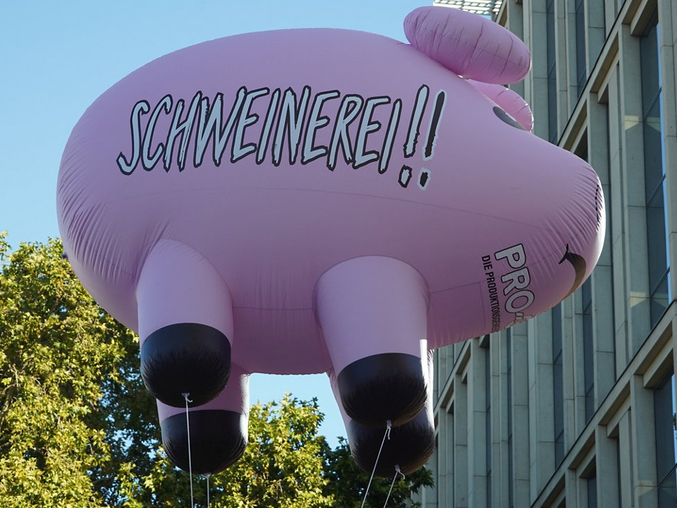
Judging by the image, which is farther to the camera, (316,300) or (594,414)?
(594,414)

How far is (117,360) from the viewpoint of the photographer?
30.0 m

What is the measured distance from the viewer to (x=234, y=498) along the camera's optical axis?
85.2 ft

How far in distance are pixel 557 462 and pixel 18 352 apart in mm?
10953

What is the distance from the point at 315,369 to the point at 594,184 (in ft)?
7.51

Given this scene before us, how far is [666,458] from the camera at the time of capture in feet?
76.2

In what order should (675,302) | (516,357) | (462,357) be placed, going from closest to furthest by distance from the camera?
(675,302) < (516,357) < (462,357)

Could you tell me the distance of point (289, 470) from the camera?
87.9 ft

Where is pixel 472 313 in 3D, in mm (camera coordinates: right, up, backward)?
(886, -392, -10098)

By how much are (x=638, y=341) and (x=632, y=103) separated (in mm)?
4326

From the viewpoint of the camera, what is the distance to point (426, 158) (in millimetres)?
9698

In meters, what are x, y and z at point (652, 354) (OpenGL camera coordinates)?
(4.82, -1.54, -23.38)

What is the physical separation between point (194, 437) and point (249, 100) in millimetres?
2412

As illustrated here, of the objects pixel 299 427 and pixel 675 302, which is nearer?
pixel 675 302

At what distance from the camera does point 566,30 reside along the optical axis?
3198cm

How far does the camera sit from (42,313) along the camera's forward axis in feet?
97.8

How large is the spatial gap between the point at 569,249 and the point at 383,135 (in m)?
1.51

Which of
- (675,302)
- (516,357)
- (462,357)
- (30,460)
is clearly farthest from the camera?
(462,357)

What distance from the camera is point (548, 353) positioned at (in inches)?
1275

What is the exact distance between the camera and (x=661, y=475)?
23312mm

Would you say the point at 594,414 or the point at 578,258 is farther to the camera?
the point at 594,414

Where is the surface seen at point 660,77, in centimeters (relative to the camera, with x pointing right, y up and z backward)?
(512, 281, -2420)

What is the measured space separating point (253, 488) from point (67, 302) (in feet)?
19.9
